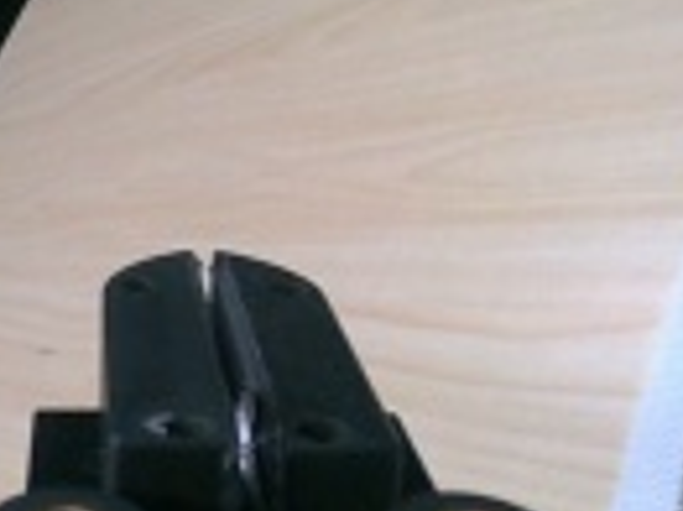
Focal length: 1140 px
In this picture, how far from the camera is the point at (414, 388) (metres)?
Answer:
About 0.326 meters.
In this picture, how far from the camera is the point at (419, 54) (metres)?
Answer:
About 0.407 meters.
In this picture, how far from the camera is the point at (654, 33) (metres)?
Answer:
About 0.342 meters.
